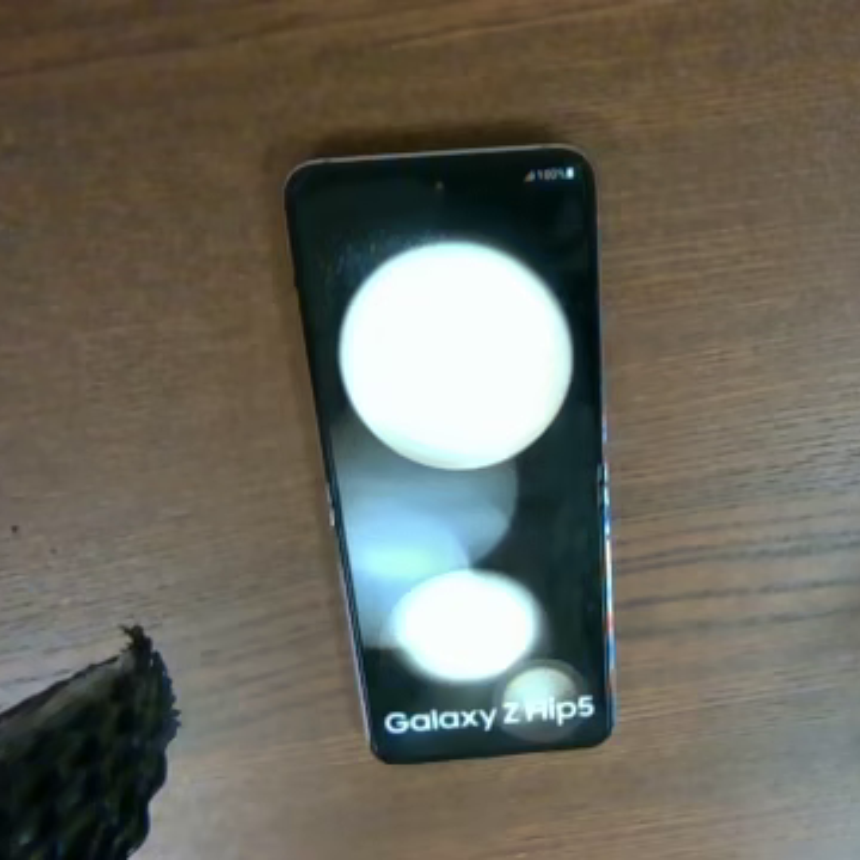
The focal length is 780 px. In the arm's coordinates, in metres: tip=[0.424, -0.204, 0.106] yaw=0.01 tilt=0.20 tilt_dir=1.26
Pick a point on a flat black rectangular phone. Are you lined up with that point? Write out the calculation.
Flat black rectangular phone: at (450, 455)
Going straight down, the gripper lands at: (515, 453)
Gap right in the picture ~ -0.017 m
Gap up in the picture ~ -0.001 m
Picture right, in the arm's axes = (cos(yaw), sin(yaw)) = (cos(0.01), sin(0.01)) = (1.000, 0.010)
Picture up, in the arm's axes = (-sin(yaw), cos(yaw)) = (-0.010, 1.000)
Move = gap right * picture right + gap up * picture up = -0.017 * (1.000, 0.010) + (-0.001) * (-0.010, 1.000) = (-0.017, -0.001) m
Goal = tip + move = (0.424, -0.204) + (-0.017, -0.001) = (0.407, -0.205) m
Distance to move = sqrt((-0.017)**2 + (-0.001)**2) = 0.017 m
Lined up (within 0.02 m)? 0.017 < 0.02, so yes
